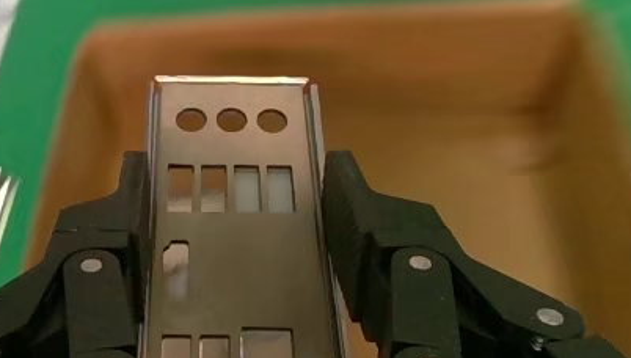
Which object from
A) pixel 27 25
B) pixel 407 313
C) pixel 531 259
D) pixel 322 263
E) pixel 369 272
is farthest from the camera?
pixel 27 25

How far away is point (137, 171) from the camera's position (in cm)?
14.9

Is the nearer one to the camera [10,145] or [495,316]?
[495,316]

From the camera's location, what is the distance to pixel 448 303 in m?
0.112

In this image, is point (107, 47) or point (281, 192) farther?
point (107, 47)

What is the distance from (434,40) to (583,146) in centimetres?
6.6

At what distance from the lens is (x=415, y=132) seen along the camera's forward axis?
0.987 feet

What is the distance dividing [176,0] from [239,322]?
237 mm

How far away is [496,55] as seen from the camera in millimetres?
282

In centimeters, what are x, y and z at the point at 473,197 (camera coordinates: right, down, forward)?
(6.0, 0.7, 28.5)

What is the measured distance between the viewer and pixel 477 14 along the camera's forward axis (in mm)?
266

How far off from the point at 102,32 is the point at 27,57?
0.078 m

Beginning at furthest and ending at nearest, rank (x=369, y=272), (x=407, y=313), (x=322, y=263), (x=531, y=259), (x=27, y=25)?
(x=27, y=25) → (x=531, y=259) → (x=322, y=263) → (x=369, y=272) → (x=407, y=313)

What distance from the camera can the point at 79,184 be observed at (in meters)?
0.255

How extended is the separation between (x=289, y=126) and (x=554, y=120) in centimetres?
15.0

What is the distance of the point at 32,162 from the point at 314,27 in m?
0.137

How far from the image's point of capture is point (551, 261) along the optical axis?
0.888 ft

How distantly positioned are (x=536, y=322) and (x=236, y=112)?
9.7 centimetres

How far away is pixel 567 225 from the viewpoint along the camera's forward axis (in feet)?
0.901

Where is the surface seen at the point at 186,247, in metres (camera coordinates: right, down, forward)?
(-0.030, 0.016, 0.157)

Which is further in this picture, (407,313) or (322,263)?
(322,263)

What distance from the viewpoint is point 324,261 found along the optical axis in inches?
6.27

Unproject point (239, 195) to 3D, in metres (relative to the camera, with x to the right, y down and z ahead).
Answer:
(-0.019, 0.004, 0.167)
